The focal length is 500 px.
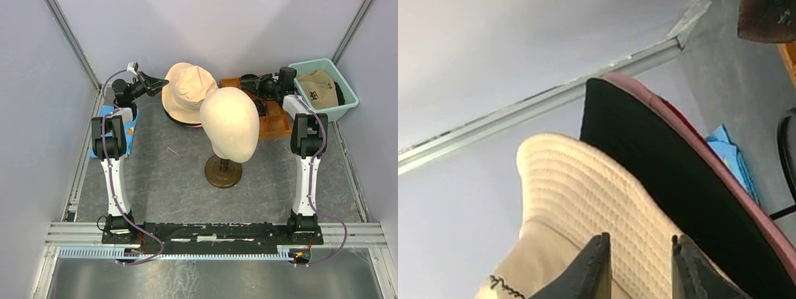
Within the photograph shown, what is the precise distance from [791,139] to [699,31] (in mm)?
231

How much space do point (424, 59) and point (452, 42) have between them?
27 mm

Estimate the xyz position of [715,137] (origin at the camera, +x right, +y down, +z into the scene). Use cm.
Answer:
(17.9, -1.8, 74.3)

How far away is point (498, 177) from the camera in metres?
0.912

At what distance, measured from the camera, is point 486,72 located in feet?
1.616

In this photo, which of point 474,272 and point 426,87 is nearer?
point 426,87

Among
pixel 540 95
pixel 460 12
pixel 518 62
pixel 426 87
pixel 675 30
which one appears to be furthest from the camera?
pixel 540 95

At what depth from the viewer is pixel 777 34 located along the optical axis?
0.103 m

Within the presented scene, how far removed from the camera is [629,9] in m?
0.461

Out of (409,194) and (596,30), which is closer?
(596,30)

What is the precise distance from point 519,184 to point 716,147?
36.5 cm

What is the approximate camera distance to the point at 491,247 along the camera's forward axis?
3.008 ft

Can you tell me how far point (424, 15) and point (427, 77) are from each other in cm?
14.4

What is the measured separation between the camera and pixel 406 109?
20.49 inches

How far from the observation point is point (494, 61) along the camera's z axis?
0.461 meters

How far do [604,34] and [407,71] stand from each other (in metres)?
0.232

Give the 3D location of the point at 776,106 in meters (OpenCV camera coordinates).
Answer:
(0.151, -0.036, 0.409)

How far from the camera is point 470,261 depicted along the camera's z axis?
0.920m

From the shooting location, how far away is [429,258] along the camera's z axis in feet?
3.036

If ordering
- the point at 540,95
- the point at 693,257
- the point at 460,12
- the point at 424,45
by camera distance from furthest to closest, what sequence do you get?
the point at 540,95 > the point at 424,45 > the point at 460,12 > the point at 693,257

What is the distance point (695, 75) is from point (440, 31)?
0.471 m

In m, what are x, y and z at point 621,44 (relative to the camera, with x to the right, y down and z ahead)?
(0.034, -0.137, 0.670)
